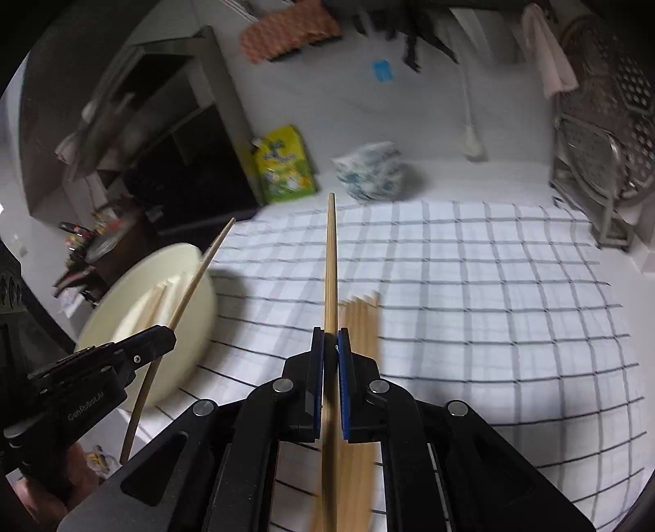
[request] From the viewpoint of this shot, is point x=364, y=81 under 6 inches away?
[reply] no
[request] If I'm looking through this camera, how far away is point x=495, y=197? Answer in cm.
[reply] 36.4
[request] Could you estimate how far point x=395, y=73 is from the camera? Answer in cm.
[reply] 33.7
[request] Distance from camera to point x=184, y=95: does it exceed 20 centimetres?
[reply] yes
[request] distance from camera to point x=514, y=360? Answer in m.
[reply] 0.168
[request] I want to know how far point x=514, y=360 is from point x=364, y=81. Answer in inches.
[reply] 19.7
